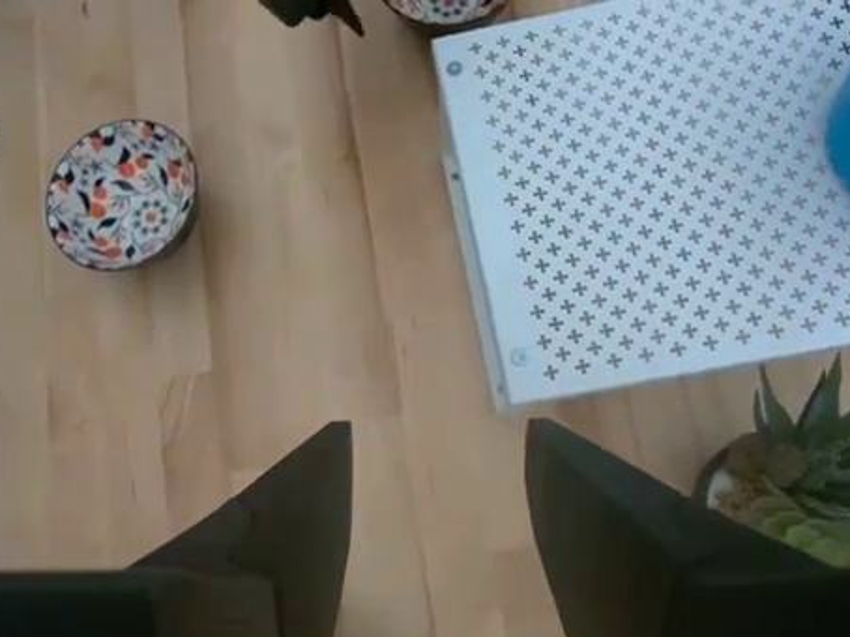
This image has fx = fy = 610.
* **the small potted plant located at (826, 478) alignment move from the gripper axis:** right: 22.2 centimetres and down: 12.3 centimetres
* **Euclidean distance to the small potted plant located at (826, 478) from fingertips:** 30.9 centimetres
